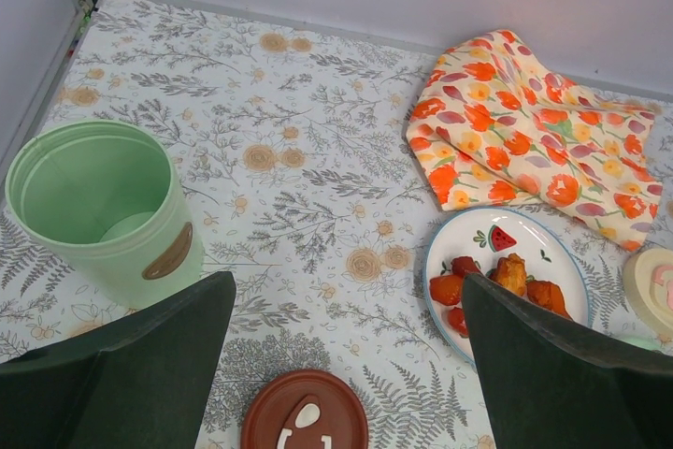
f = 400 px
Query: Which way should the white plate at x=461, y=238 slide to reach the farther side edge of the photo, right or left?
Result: left
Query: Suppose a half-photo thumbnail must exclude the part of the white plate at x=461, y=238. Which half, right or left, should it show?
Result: left
